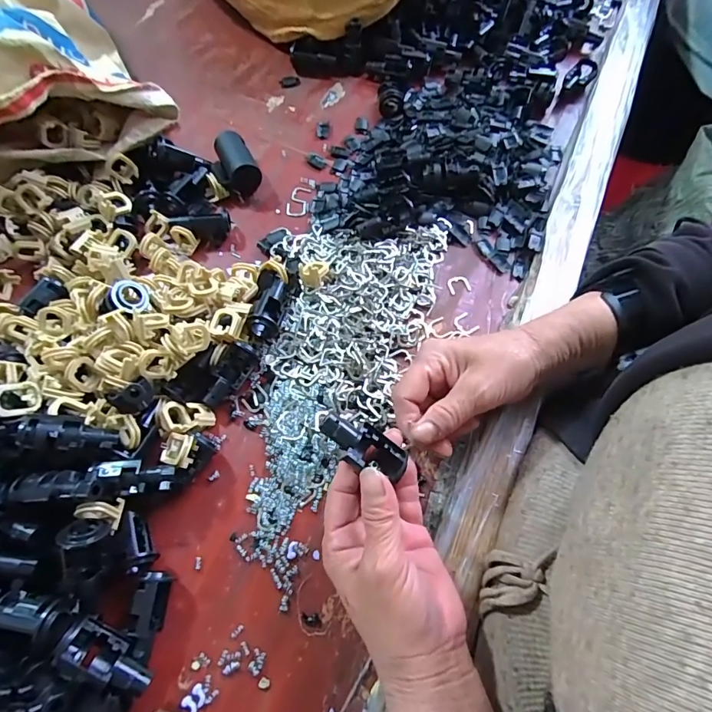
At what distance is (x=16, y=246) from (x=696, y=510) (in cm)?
49.3

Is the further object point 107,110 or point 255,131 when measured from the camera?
point 255,131

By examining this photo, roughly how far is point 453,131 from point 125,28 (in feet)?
1.48

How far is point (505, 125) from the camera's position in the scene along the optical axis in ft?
1.51

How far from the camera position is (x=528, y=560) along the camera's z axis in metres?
0.25

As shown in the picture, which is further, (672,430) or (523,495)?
(523,495)

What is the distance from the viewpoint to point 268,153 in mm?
462

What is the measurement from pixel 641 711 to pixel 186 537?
0.867 ft

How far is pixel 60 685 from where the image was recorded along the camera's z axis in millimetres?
225

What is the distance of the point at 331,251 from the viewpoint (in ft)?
1.29

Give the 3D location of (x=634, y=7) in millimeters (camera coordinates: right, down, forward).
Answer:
(377, -472, 580)

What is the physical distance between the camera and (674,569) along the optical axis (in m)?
0.13

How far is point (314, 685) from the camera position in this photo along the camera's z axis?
0.26m

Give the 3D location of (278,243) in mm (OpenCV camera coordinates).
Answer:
(-74, -106, 405)

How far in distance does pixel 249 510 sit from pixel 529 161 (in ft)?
1.40

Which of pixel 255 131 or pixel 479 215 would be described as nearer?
pixel 479 215

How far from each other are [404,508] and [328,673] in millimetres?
111

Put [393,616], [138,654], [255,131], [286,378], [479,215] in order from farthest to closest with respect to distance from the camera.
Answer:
[255,131] → [479,215] → [286,378] → [138,654] → [393,616]

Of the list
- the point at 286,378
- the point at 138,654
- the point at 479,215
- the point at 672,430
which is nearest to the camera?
the point at 672,430

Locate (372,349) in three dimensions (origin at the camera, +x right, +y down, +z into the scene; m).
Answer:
(0.014, -0.005, 0.351)

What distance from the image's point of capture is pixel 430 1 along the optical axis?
21.48 inches

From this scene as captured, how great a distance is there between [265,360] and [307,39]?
40.3 centimetres

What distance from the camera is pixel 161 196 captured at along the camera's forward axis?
0.40 metres
